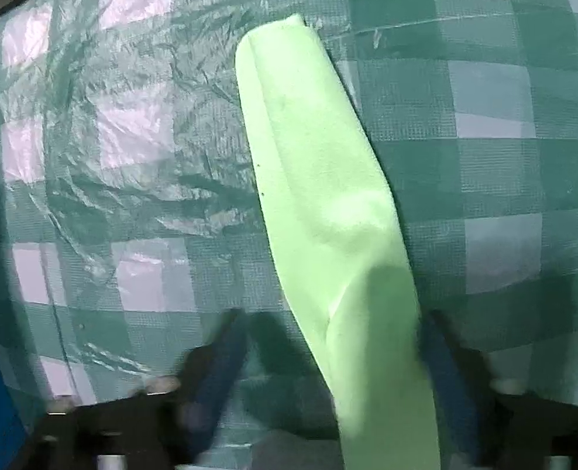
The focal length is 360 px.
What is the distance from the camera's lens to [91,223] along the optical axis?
0.136 meters

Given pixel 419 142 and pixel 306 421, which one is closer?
pixel 419 142

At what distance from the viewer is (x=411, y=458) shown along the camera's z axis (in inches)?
4.22

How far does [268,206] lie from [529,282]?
4.28 inches

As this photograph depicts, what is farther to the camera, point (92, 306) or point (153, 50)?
point (92, 306)

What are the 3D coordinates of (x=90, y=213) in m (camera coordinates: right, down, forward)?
(-0.085, -0.008, 0.135)

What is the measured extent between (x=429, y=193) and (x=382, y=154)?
0.022 meters

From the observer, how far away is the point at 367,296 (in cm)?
11.1

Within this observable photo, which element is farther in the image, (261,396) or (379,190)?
(261,396)

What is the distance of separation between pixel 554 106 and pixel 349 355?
4.98 inches

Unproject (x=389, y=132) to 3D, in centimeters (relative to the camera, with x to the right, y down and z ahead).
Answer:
(3.5, -3.6, 11.9)

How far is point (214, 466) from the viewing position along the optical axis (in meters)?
0.151

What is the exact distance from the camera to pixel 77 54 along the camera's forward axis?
0.408 ft

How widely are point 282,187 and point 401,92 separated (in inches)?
2.13

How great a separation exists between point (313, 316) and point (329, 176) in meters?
0.048

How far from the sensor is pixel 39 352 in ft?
0.499

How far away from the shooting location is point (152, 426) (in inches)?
2.69

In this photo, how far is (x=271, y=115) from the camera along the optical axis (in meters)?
0.116

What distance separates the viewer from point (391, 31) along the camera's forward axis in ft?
0.369

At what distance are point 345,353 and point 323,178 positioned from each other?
0.057 metres

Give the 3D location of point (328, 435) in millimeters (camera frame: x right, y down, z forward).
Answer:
(15, 90, 142)
